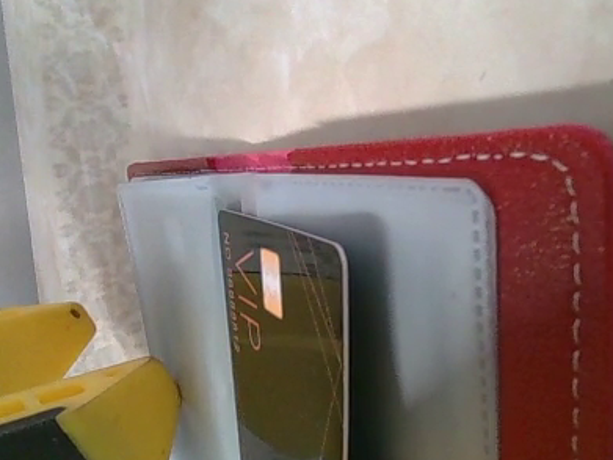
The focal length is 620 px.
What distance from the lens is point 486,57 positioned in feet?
0.234

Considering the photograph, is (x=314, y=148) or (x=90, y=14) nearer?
(x=314, y=148)

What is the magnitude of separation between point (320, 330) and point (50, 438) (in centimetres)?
6.9

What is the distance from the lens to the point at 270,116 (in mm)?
120

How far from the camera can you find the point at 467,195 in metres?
0.070

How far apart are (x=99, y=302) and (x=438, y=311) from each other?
0.251 meters

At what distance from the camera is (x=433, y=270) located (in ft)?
0.251

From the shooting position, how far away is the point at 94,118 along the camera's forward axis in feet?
0.825

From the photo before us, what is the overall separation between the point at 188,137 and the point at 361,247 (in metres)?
0.085

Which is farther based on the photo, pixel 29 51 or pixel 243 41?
pixel 29 51

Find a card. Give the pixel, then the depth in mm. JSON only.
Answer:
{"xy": [292, 346], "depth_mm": 103}

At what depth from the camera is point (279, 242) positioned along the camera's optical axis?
0.332 feet

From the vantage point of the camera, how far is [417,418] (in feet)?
0.274

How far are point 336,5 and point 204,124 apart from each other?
6.2 centimetres

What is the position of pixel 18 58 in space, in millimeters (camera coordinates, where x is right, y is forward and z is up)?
(-189, 422, 112)

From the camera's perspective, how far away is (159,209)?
148mm

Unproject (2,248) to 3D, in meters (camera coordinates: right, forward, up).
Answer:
(-0.278, 0.576, -0.018)

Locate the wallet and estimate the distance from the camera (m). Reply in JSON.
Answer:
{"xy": [543, 299], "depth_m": 0.064}
